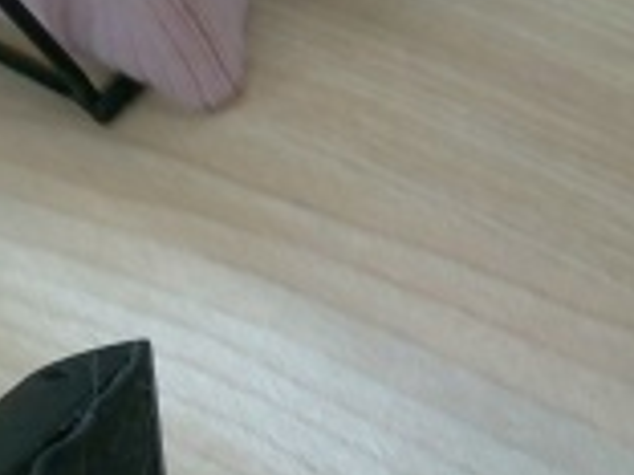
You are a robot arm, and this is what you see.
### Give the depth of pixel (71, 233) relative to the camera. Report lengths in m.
0.163 m.

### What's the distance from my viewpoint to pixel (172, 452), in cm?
13.8 cm.

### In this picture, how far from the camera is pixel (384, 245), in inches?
5.8 in.

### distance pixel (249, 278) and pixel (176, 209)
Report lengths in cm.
2.0 cm.

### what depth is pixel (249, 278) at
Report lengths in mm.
150 mm.

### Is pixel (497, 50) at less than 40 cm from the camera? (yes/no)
Yes.

